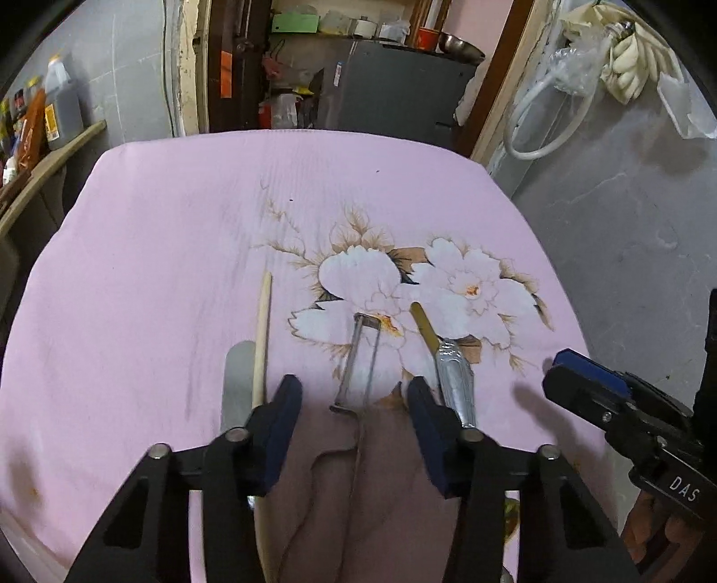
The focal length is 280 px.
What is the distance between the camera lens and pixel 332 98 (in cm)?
79.1

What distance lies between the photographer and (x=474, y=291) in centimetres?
17.8

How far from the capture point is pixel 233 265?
0.504 feet

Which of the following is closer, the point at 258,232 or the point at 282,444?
the point at 282,444

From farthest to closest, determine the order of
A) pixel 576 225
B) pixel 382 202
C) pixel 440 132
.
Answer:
pixel 440 132 → pixel 576 225 → pixel 382 202

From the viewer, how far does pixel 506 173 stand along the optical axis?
1.905ft

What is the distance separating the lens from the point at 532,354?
0.16 meters

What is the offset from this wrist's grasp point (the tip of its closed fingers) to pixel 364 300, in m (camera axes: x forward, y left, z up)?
(0.027, -0.006, 0.042)

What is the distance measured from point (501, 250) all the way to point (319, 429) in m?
0.20

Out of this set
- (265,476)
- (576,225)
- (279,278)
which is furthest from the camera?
(576,225)

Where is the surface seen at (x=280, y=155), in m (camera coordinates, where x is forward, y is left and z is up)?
(0.223, 0.069, 0.147)

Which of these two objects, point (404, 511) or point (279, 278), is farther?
point (279, 278)

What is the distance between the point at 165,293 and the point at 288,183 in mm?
131

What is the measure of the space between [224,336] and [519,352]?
0.18 m

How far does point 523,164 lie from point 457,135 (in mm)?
378

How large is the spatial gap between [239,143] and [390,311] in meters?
0.23

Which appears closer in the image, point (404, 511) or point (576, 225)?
point (404, 511)

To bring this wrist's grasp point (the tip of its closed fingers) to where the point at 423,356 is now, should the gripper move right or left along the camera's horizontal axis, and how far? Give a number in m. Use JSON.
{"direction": "right", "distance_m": 0.037}

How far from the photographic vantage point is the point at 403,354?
0.466 ft

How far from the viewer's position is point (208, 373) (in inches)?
4.63

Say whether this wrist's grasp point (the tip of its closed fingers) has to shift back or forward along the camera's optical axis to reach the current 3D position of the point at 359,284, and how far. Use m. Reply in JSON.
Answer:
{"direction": "forward", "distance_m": 0.033}

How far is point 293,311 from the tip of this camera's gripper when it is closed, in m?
0.05

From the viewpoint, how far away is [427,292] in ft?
0.56

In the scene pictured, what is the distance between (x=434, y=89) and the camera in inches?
26.90

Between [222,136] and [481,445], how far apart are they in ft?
1.08

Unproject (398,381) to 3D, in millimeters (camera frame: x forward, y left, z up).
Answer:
(133, -22, -34)

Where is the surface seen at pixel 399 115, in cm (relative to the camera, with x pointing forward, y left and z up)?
(76.7, -15.8, 67.9)
